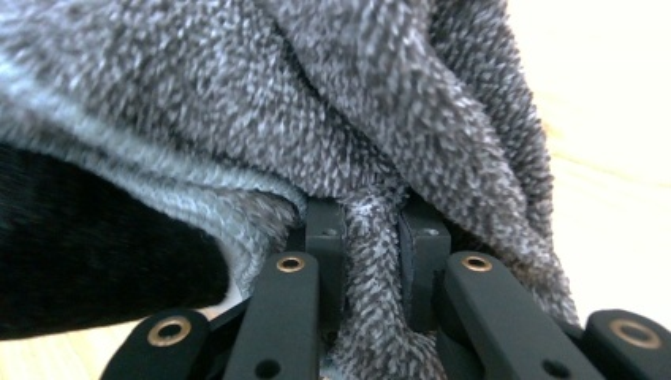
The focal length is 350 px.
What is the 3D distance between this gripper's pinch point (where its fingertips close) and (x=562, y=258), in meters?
0.09

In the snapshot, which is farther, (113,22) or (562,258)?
(562,258)

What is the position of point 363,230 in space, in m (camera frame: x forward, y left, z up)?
(0.084, -0.007, -0.010)

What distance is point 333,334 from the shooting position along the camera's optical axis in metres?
0.08

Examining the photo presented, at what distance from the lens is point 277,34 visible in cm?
7.8

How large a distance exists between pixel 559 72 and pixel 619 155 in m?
0.05

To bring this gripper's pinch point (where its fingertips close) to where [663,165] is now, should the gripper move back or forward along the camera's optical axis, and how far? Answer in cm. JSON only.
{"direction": "forward", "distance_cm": 2.9}

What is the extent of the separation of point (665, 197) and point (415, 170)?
126mm

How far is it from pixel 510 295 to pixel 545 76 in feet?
0.51

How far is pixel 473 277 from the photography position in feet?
0.22

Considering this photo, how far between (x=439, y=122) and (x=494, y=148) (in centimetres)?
1.5

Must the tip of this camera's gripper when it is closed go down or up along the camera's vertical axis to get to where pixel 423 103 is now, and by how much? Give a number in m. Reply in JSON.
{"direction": "up", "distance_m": 0.024}

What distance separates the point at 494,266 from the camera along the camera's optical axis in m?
0.07

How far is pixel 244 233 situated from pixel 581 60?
188 mm

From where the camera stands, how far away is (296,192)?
0.294 feet

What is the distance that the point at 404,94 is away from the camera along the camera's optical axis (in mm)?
71

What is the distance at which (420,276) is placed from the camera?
7.6 cm

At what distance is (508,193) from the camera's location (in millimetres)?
79

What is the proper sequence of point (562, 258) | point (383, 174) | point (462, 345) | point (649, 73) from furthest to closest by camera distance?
point (649, 73) > point (562, 258) > point (383, 174) > point (462, 345)

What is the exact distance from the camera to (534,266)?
3.30 inches

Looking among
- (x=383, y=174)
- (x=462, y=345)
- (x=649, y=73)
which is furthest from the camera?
(x=649, y=73)

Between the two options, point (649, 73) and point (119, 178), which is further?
point (649, 73)

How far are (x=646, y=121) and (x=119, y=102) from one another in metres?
0.20

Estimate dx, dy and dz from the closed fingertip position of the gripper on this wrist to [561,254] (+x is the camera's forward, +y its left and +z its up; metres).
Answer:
(0.024, -0.082, -0.019)

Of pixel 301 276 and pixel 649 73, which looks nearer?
pixel 301 276

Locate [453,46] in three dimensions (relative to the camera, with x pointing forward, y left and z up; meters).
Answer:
(0.080, -0.028, 0.033)

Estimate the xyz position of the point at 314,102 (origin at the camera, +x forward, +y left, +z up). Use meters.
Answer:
(0.082, 0.005, 0.021)
